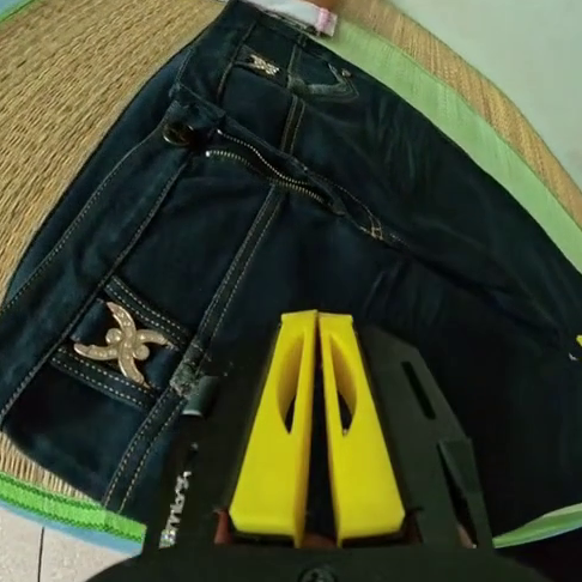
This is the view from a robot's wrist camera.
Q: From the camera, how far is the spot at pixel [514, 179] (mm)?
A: 860
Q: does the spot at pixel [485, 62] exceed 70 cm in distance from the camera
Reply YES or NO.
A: YES
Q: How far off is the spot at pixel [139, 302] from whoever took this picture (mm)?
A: 294
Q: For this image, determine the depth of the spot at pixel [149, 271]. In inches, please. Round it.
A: 12
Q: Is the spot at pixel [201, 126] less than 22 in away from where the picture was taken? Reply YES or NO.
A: YES
